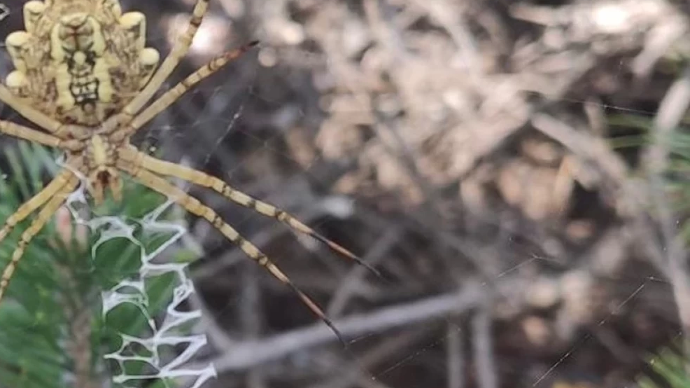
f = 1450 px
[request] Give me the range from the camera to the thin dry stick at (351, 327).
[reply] About 22.0 centimeters.
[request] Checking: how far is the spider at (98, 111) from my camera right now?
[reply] About 15.8 centimeters.
